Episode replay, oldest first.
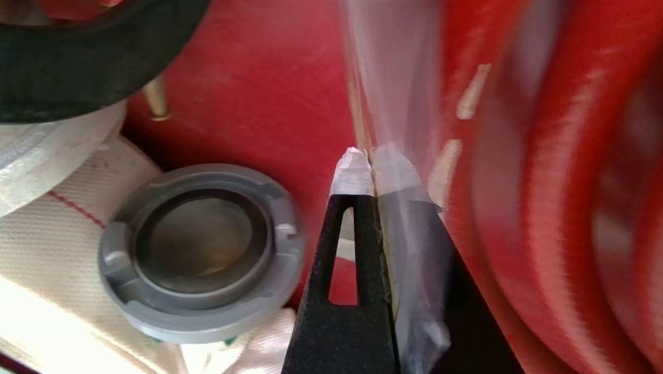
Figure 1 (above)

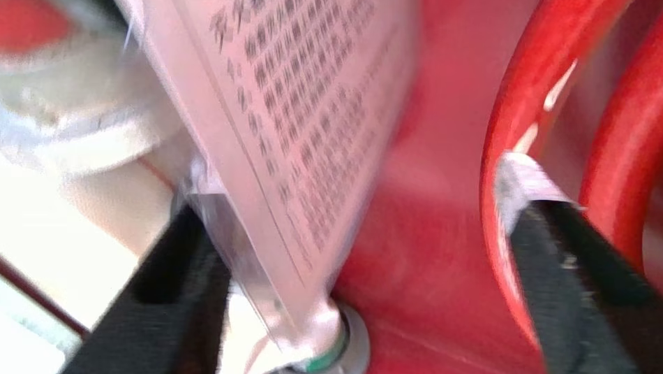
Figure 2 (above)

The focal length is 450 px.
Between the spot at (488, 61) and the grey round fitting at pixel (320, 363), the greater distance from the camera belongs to the grey round fitting at pixel (320, 363).
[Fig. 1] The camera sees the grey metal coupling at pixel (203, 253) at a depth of 10.0 inches.
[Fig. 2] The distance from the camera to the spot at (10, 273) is 13.7 inches.
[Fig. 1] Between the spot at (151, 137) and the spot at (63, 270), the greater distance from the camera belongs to the spot at (151, 137).
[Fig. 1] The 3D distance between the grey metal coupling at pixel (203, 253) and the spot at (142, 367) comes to 3.2 inches.
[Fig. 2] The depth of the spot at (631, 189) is 5.7 inches.
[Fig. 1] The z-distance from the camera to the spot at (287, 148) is 10.1 inches.
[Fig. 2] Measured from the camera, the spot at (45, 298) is 15.0 inches away.
